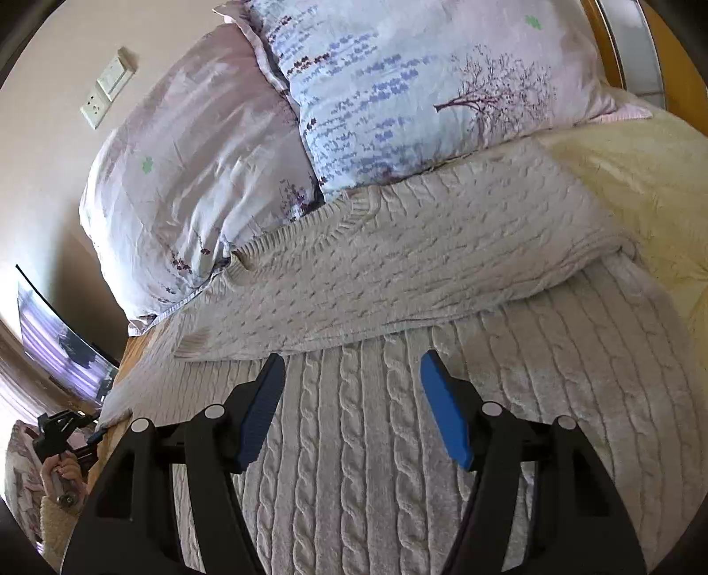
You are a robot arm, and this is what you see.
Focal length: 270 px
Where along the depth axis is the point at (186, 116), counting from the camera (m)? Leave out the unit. 0.256
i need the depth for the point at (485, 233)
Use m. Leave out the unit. 0.164
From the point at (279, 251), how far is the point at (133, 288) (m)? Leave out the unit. 0.309
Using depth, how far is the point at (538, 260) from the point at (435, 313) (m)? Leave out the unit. 0.069
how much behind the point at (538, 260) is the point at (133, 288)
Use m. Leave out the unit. 0.237
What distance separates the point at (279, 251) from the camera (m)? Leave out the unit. 0.312
